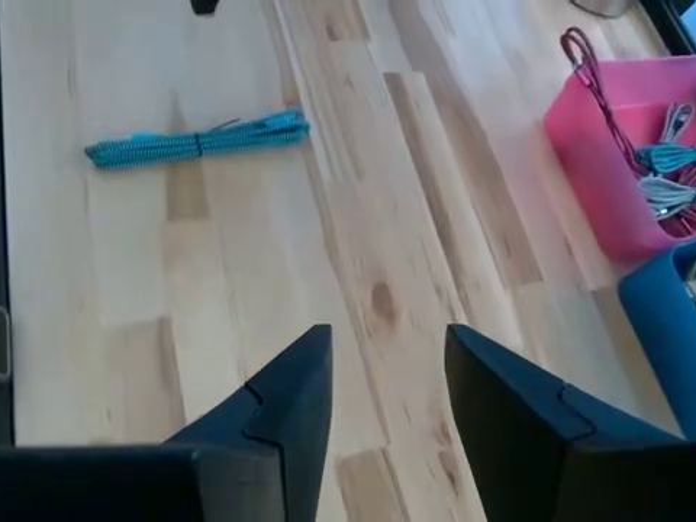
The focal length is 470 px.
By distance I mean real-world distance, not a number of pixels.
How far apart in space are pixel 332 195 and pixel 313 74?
125 mm

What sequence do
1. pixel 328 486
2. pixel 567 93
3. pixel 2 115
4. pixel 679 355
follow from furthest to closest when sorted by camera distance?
pixel 567 93, pixel 679 355, pixel 2 115, pixel 328 486

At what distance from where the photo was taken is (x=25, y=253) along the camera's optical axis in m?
0.32

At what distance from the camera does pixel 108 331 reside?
31.1 centimetres

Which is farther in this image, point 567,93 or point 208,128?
point 567,93

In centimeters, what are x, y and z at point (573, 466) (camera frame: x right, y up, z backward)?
(2.7, -2.5, -5.6)

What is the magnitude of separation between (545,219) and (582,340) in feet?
0.38

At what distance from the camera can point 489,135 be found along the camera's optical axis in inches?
18.08

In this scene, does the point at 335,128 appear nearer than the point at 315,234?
No

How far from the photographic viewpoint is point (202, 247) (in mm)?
347

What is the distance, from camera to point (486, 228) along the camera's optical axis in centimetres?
41.8

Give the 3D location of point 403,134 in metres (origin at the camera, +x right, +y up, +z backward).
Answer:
(0.051, 0.117, -0.433)

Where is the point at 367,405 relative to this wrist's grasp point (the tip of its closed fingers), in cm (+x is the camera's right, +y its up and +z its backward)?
(0.3, -8.5, -22.7)

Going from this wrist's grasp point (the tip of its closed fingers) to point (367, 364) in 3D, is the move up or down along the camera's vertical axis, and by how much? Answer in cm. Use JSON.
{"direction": "down", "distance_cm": 5.8}

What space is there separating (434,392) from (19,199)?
0.33 m

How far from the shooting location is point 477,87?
47.9cm

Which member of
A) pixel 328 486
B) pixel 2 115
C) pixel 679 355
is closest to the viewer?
pixel 328 486

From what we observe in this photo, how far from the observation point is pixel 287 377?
0.08 metres

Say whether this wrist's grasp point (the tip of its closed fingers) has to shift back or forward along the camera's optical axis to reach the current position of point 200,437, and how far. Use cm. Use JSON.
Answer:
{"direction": "back", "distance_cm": 5.0}

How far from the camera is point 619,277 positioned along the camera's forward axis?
43.7 cm

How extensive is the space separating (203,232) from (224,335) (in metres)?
0.08

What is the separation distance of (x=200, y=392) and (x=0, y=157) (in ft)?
0.72

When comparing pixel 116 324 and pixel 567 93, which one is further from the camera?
pixel 567 93

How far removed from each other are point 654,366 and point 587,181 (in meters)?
0.18

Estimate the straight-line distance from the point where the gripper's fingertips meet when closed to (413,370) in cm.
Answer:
25.7

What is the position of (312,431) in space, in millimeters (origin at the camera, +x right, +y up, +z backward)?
(-6, -28, -77)

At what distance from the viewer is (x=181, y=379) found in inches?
12.27
